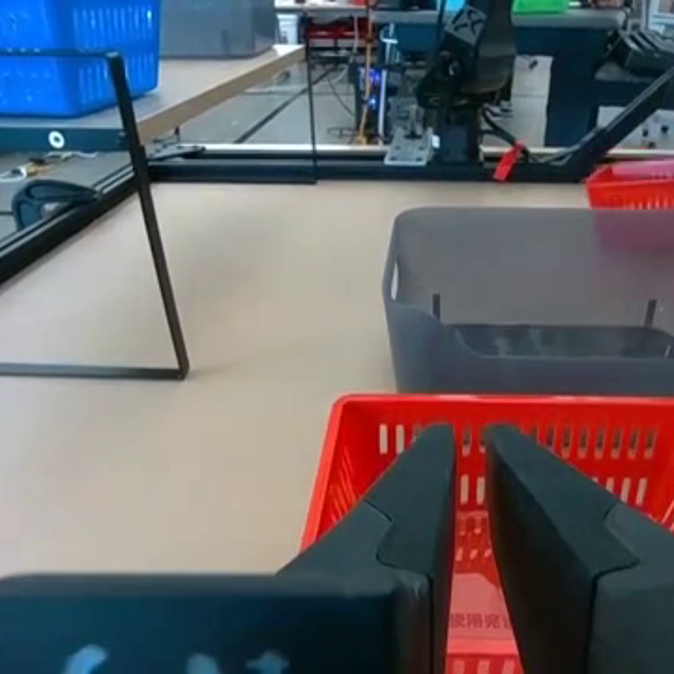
> Which direction of camera yaw, left or right, would take the red basket @ <648, 446> farther from the middle of the image?
A: left
B: right
A
> Someone sees this photo reflected in a mirror. Which half, left or right, should they look at to find the part of the red basket @ <648, 446>?
A: right
B: left
B
> Does moving the grey basket @ <553, 300> to the image centre require increasing its x-coordinate?
A: yes
B: no
B
